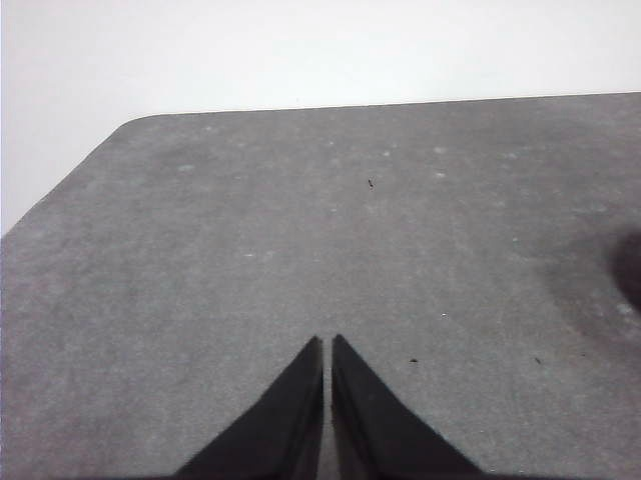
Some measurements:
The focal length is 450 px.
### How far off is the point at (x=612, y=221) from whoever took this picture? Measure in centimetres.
about 40 cm

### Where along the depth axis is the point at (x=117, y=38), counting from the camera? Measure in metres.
about 0.63 m

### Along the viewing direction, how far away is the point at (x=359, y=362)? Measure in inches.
about 4 in

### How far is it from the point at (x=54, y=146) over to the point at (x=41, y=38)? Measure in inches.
about 6 in

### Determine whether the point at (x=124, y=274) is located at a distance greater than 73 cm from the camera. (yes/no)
no

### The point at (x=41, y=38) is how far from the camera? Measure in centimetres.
about 63 cm

